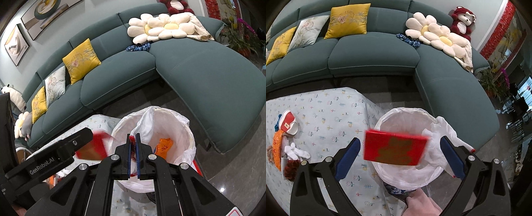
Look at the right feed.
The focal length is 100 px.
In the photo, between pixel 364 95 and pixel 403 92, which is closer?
pixel 364 95

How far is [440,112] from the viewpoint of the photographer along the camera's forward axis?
542 millimetres

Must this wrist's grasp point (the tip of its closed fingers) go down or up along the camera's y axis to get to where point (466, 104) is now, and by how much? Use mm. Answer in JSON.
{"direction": "up", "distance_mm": 60}

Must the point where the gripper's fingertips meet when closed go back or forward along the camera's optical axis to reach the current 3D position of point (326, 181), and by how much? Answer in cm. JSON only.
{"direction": "back", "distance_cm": 8.8}

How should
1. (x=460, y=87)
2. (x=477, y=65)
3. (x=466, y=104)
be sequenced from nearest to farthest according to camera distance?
(x=466, y=104)
(x=460, y=87)
(x=477, y=65)

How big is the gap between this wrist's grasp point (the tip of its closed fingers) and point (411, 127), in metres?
0.306

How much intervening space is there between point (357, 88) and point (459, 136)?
0.916 metres

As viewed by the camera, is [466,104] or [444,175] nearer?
[466,104]

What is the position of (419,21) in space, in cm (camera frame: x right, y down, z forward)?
(22.8, -99.2, 84.4)

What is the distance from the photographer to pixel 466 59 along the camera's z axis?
0.859 meters

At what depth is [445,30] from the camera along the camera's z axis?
893mm

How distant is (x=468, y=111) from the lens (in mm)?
538

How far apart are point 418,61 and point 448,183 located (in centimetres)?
109.7

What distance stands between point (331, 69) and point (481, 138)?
1126 millimetres

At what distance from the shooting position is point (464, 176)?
0.053 metres

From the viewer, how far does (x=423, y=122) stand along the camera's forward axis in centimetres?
38.1

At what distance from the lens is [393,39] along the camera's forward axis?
764 millimetres

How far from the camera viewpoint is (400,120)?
0.381 m

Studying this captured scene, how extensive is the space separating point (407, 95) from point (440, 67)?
44.4cm

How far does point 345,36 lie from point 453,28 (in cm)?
140.7

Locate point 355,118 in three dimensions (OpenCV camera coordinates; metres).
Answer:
(-0.139, 0.033, 0.307)

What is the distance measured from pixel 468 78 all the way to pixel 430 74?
42.6 centimetres

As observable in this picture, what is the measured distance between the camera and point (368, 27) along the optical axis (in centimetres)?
78.8

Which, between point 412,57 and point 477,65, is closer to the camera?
point 412,57

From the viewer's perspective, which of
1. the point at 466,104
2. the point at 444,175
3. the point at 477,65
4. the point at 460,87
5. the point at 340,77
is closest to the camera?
the point at 466,104

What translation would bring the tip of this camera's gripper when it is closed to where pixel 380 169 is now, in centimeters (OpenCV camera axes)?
(-4.5, 11.7, 8.4)

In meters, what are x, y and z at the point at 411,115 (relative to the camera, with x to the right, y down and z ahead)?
(0.042, 0.026, 0.357)
